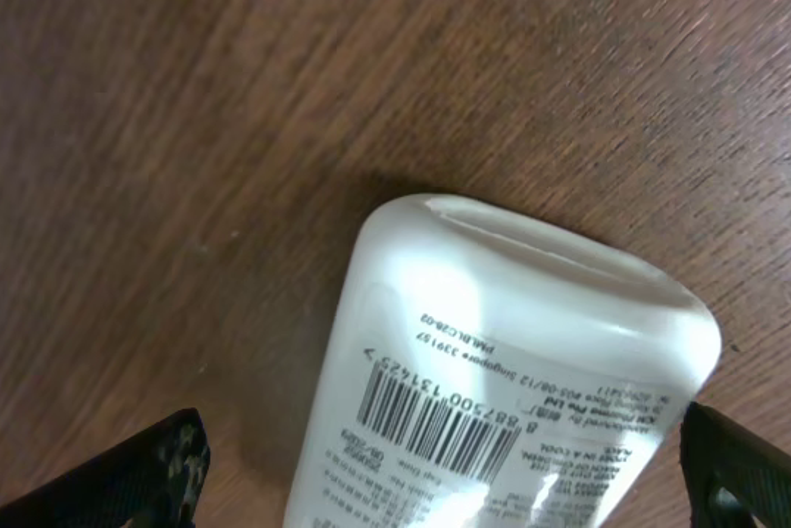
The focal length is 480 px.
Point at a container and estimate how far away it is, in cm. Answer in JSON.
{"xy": [524, 350], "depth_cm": 7.0}
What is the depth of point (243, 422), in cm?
12.8
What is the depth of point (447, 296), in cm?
7.0
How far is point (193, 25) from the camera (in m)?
0.09
